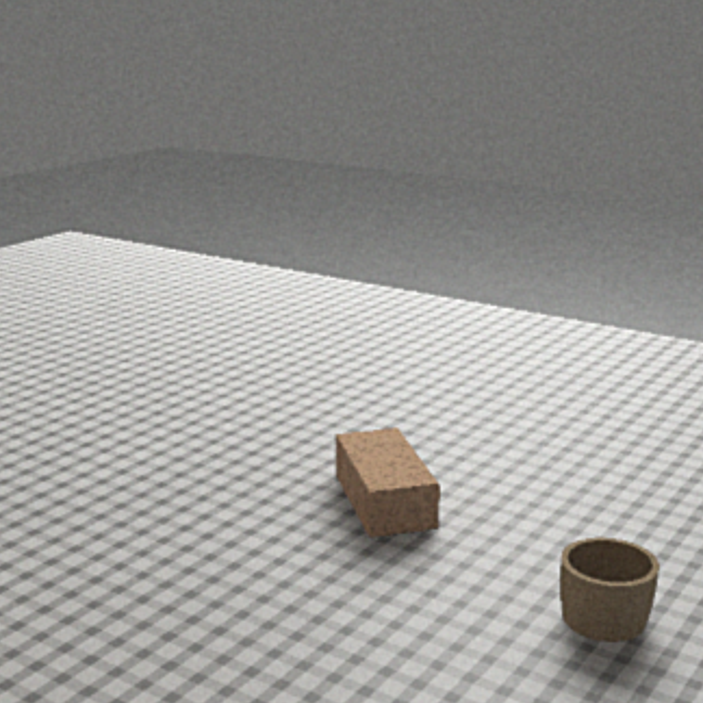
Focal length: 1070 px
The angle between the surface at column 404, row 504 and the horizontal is 90 deg.
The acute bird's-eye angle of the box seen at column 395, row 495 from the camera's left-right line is 76 deg.
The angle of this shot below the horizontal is 19 deg.
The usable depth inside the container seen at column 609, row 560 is 1.1 inches.
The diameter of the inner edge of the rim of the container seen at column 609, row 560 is 1.5 inches.
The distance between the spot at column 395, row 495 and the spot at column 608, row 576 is 4.7 inches.
